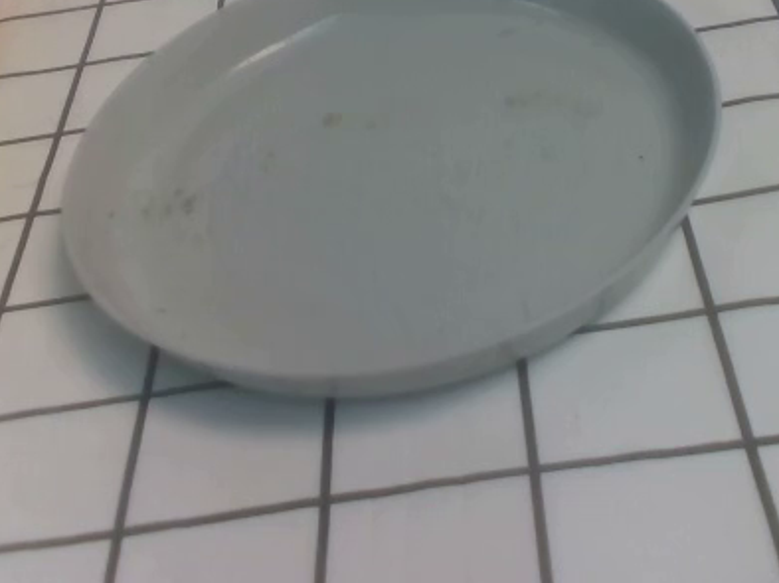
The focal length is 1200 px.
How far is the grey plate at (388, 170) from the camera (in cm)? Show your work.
Physical size ≈ 18.6 cm
Edge pixels: (68, 255), (716, 93)
Size in the image = √((716 − 68)² + (255 − 93)²) = 668 px
Depth = focal length × physical size ÷ size in the image = 1200 × 18.6 ÷ 668 = 33.4 cm
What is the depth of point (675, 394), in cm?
28.4
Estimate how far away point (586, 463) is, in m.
0.27
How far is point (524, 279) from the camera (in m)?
0.32
